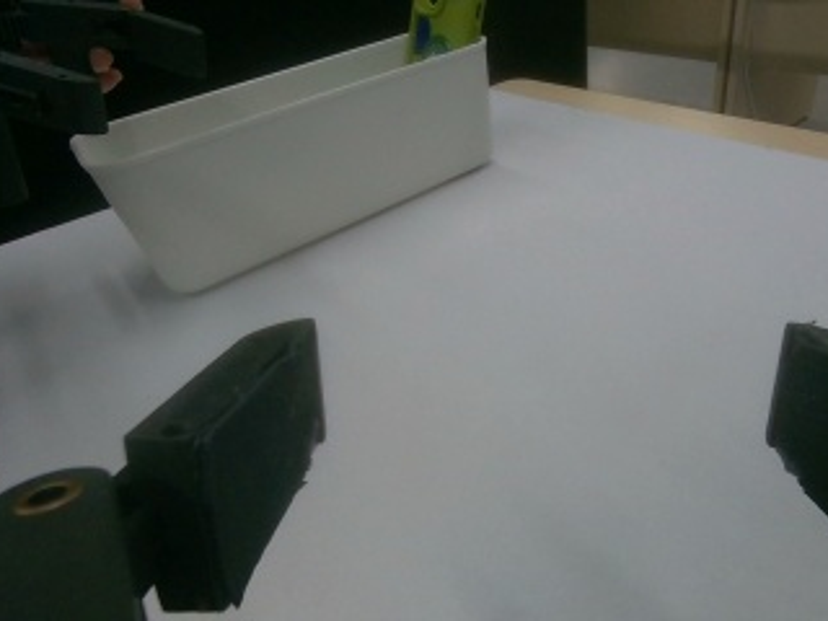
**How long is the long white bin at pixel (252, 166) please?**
Based on the photo, the length of the long white bin at pixel (252, 166) is estimated at 25.5 centimetres.

